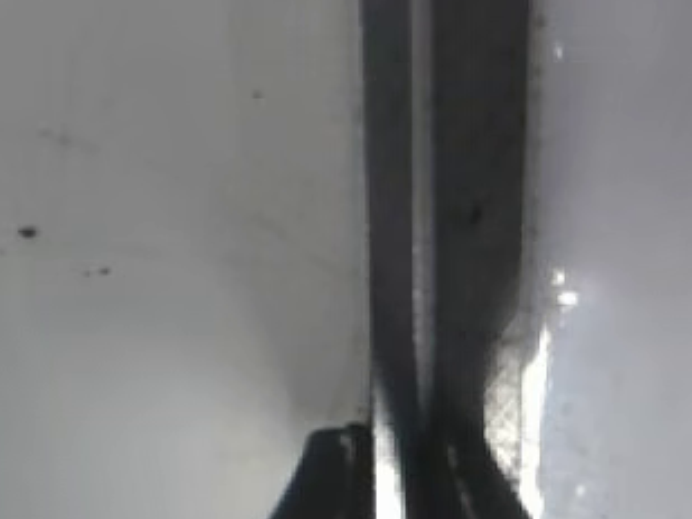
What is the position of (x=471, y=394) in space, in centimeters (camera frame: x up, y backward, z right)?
(-1.5, -12.2, 1.4)

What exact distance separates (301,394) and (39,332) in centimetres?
2.9

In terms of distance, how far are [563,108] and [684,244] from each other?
0.020 meters

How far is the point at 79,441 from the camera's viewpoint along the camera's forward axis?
0.415 ft

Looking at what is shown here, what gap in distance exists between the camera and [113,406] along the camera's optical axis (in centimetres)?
12.5

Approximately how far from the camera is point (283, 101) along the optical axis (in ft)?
0.355

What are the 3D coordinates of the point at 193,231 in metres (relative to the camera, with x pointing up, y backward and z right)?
(0.003, -0.115, -0.016)

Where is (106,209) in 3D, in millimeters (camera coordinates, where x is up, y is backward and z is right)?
(5, -115, -25)

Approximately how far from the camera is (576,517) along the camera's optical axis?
0.129 metres

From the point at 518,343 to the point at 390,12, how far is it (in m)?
0.039

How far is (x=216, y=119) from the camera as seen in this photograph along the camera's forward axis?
0.109 meters

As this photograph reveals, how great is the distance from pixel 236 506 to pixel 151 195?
4.0cm

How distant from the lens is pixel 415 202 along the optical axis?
11.2cm

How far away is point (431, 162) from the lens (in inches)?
4.35

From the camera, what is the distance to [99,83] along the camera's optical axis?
0.109 meters

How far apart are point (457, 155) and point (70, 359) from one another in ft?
0.159

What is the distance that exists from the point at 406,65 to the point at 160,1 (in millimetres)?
24

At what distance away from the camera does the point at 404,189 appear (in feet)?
0.367
